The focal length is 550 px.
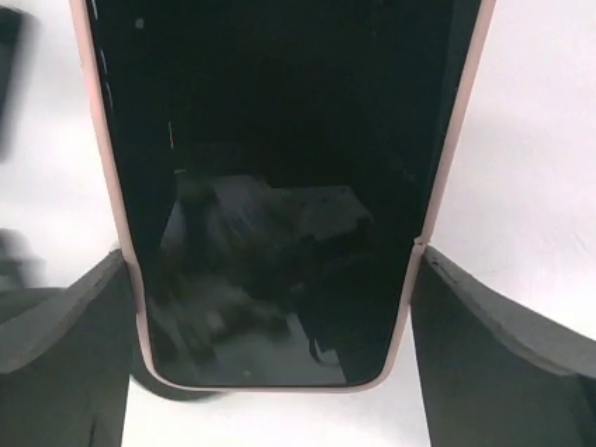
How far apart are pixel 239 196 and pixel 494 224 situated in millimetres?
205

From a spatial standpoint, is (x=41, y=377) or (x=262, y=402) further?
(x=262, y=402)

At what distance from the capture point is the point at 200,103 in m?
0.103

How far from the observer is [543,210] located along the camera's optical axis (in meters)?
0.282

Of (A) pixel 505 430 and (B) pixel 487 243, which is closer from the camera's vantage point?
(A) pixel 505 430

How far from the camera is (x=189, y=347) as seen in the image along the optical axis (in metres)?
0.146

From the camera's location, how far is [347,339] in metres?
0.148

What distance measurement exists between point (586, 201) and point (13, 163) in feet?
1.185

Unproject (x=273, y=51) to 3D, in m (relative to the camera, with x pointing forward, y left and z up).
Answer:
(0.097, 0.004, 0.031)

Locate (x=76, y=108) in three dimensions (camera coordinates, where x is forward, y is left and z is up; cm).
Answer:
(36.8, 15.2, 7.9)

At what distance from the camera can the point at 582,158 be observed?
0.915ft

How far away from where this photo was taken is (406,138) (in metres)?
0.111

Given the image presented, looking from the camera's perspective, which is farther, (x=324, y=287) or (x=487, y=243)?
(x=487, y=243)

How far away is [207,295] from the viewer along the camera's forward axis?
0.136 meters

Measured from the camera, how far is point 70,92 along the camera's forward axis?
1.217 feet

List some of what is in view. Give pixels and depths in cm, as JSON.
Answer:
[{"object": "phone", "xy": [276, 62], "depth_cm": 9.9}]

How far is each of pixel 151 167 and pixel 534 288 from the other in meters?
0.228

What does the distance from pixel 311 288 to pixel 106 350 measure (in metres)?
0.050
